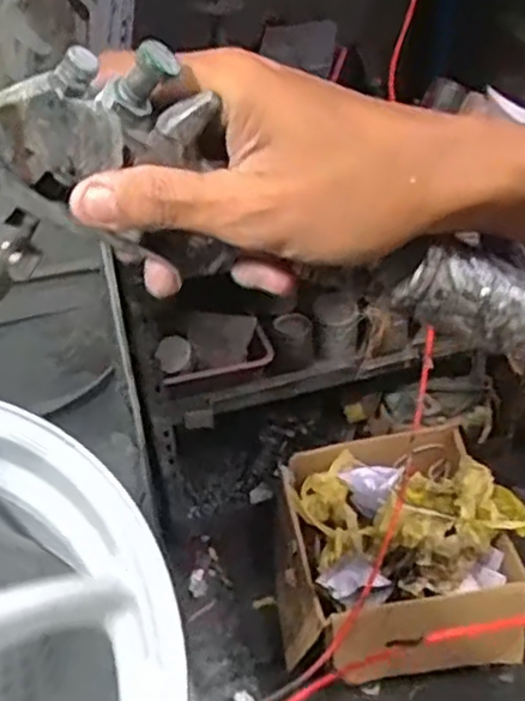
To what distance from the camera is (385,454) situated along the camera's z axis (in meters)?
1.485

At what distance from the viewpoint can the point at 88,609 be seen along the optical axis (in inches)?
18.56

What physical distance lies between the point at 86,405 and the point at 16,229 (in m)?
1.449

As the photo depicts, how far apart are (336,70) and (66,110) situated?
160.1 cm

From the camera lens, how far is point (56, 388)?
1.679 metres

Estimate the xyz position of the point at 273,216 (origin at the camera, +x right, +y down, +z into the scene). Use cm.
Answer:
(0.4, -4.4, 24.9)

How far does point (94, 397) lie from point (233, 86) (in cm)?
149.3

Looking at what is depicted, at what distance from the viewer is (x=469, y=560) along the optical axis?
4.210ft

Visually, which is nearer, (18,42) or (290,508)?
(18,42)

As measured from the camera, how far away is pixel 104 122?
0.826 feet

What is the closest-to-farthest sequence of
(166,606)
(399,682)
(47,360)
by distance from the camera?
(166,606) → (399,682) → (47,360)

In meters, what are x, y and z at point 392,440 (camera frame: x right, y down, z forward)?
(0.252, 0.173, 1.486)

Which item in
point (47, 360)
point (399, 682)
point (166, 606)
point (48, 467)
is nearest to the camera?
point (166, 606)

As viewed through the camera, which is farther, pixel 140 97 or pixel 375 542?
pixel 375 542

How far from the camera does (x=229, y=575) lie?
1.539 m

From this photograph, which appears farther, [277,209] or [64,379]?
[64,379]

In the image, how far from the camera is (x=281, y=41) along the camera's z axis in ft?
5.186

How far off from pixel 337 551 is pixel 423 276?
113.8cm

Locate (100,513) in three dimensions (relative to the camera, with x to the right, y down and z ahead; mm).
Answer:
(-106, 106, 504)

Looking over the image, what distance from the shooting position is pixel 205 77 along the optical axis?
0.838 feet

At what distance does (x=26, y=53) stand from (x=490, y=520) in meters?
1.175

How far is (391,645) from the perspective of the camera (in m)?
1.271

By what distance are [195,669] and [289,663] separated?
0.611ft
